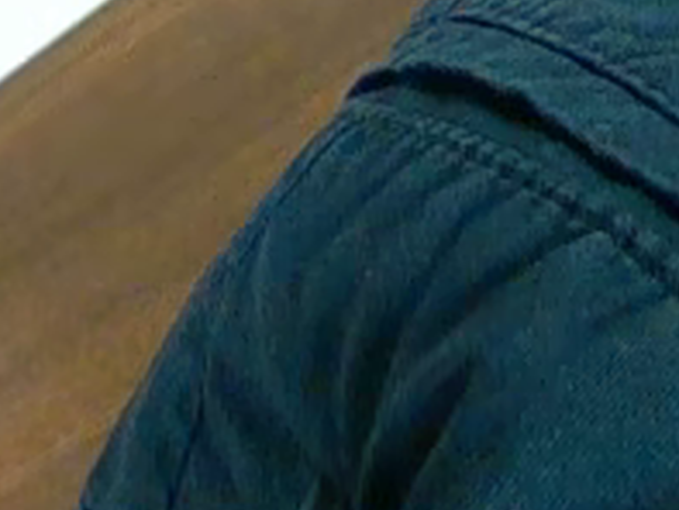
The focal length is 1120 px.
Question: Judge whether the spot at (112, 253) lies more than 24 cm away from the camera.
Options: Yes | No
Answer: Yes

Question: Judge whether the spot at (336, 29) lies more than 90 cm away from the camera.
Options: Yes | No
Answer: No

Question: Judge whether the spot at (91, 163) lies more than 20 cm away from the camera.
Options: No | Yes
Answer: Yes

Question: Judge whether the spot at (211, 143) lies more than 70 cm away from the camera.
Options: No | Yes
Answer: No

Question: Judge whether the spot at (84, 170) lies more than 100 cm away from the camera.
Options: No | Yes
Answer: No

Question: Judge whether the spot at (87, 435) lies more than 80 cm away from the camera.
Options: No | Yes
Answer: No

